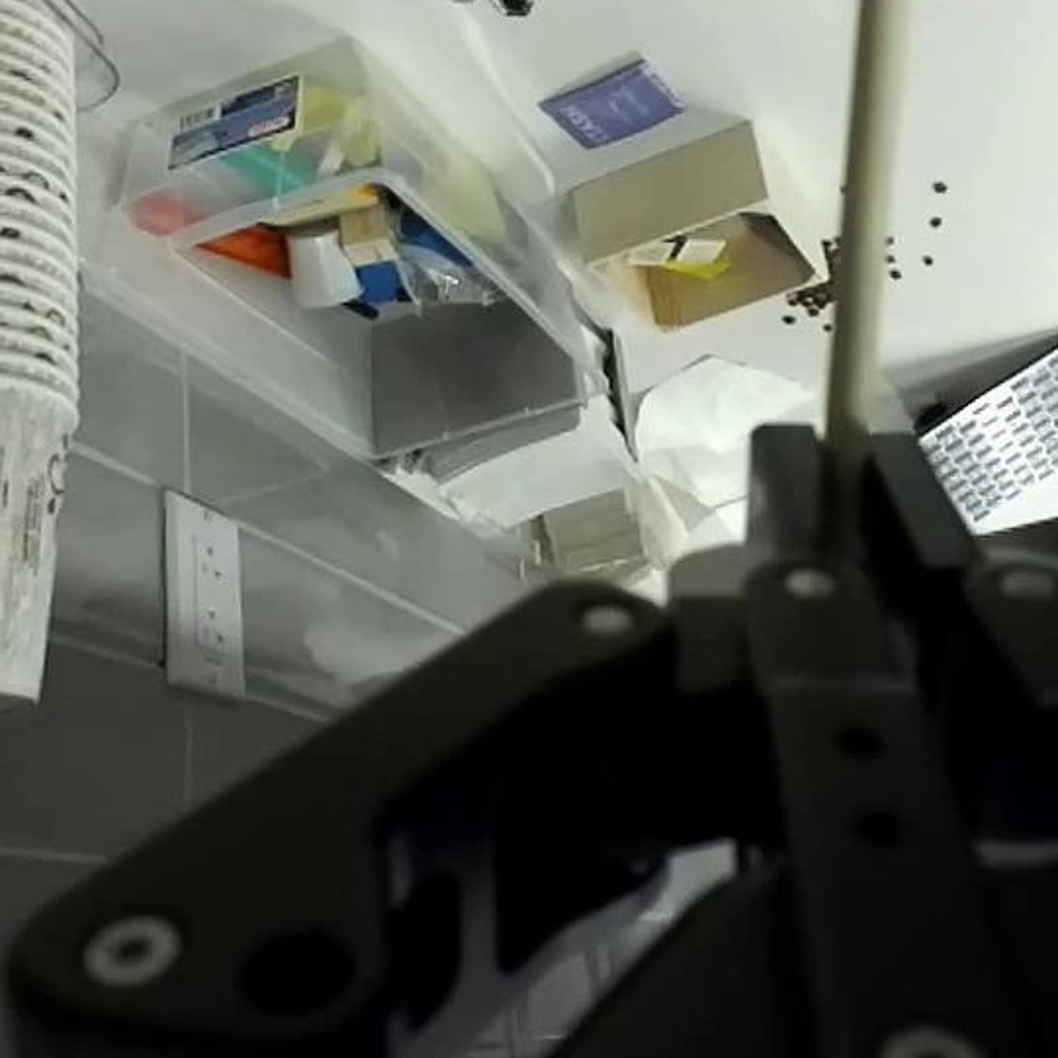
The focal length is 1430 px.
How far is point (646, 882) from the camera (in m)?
0.124
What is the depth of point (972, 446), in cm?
138.4
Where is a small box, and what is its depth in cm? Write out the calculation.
Pixel: (703, 198)
Endpoints: (599, 273), (792, 194)
Apparent size = √((792 − 599)² + (273 − 194)²) = 209 px
Physical size ≈ 14.5 cm
Distance from the camera = focal length × physical size / apparent size = 1430 × 14.5 / 209 = 99.2 cm
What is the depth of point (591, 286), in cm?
103.9
